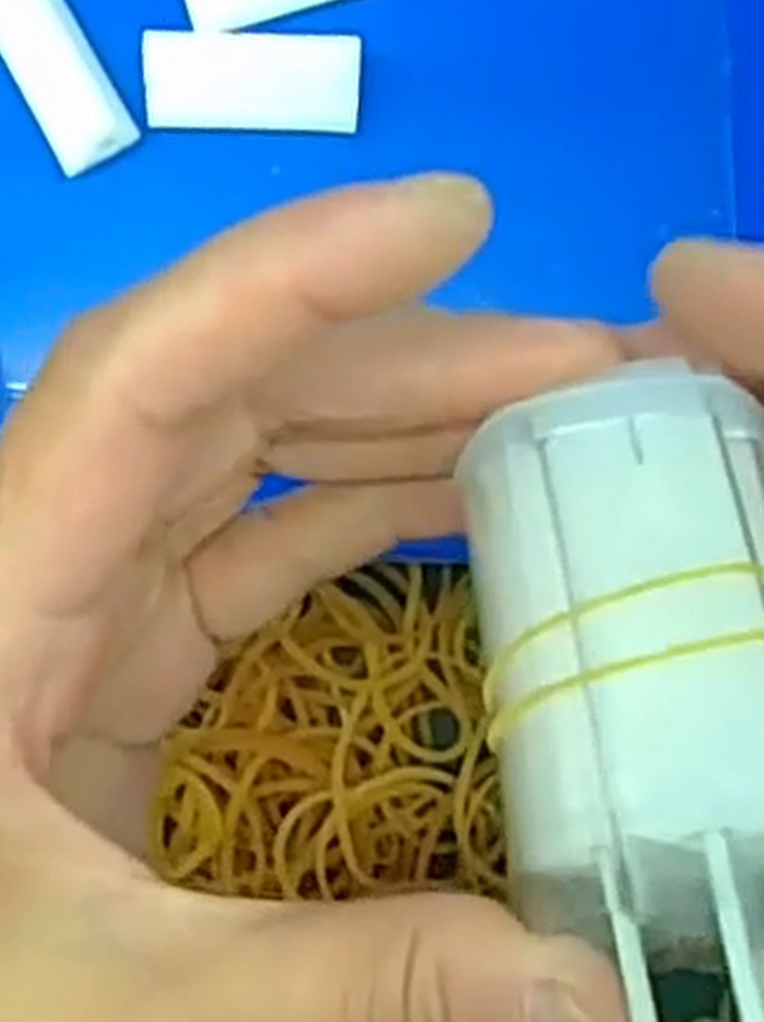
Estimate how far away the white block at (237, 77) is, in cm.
29.6
